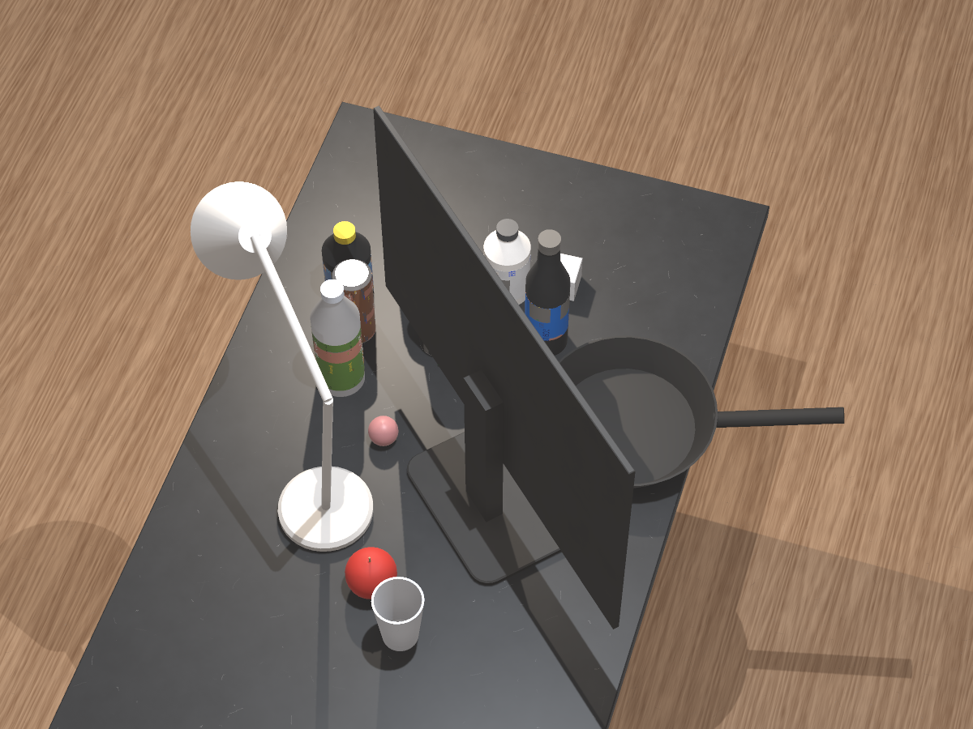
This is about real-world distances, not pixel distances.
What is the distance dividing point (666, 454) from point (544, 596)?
27.0 centimetres

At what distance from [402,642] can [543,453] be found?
1.107 ft

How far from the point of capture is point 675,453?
2.897 metres

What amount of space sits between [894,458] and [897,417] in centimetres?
8.6

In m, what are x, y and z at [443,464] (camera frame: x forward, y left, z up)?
(2.881, 0.057, -0.134)

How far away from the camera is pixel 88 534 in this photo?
12.261 feet

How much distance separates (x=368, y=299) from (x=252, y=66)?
5.027 ft

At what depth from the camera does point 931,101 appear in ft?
14.049

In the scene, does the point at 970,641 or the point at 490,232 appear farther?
the point at 970,641

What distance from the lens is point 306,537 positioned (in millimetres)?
2810

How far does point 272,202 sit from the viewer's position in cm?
262.7

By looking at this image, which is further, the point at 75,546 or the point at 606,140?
the point at 606,140

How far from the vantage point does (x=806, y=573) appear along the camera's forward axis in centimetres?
369.2

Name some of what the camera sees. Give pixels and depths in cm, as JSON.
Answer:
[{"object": "bottle", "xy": [549, 292], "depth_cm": 287.0}, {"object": "cup", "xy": [398, 611], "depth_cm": 274.6}]

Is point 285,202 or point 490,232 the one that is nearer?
point 490,232

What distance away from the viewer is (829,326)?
397.9 cm

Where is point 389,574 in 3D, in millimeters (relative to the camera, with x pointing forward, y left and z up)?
(2744, 123, -267)

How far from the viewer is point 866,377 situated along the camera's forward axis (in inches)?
154.14
